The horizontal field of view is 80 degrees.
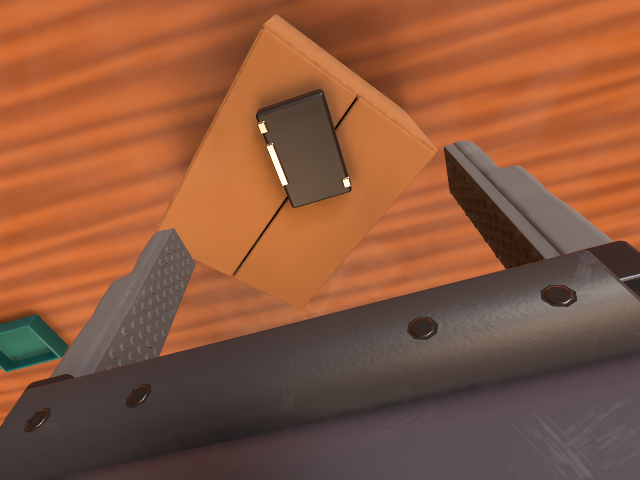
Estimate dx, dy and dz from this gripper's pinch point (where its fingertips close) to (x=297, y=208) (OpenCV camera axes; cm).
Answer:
(-0.9, -0.6, 6.9)

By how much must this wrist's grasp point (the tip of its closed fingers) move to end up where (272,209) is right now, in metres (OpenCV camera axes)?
(-0.024, -0.005, 0.068)

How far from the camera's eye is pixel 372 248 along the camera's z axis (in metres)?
0.348

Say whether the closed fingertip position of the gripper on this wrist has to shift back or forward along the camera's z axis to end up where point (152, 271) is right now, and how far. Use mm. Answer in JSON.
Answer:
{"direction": "back", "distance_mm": 21}

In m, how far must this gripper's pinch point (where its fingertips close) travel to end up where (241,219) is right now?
0.083

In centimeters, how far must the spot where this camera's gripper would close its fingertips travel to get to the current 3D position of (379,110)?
7.7

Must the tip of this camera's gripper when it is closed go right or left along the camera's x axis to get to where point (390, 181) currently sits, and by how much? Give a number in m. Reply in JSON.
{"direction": "right", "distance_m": 0.044}

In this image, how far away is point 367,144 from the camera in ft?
0.671

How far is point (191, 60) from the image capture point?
25.9 cm

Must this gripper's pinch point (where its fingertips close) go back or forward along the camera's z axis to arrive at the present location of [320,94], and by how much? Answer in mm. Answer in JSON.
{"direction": "forward", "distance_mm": 25}

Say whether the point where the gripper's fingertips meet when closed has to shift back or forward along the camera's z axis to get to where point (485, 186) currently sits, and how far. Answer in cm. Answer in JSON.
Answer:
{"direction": "back", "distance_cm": 4.3}

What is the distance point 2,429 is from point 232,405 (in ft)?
0.156

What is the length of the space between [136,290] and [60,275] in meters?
0.290

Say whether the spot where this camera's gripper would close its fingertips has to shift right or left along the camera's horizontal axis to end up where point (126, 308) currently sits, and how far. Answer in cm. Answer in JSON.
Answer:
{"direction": "left", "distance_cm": 5.5}

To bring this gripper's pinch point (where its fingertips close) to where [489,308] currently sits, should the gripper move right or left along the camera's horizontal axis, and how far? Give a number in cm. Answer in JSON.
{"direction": "right", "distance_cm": 3.1}

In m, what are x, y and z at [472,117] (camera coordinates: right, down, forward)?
(0.114, -0.091, 0.286)

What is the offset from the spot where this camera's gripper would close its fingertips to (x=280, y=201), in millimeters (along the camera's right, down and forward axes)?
(-19, -10, 66)

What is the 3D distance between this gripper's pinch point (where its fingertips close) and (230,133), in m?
0.074

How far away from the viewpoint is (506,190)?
0.106 metres

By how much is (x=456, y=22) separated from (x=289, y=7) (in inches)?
4.31
